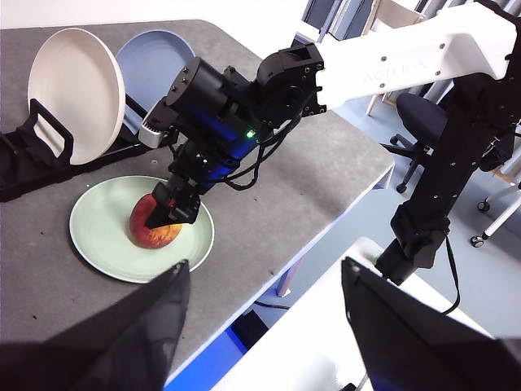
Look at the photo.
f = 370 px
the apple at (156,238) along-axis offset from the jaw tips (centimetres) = 35.0
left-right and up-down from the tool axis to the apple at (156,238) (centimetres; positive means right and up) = -15.4, -16.6
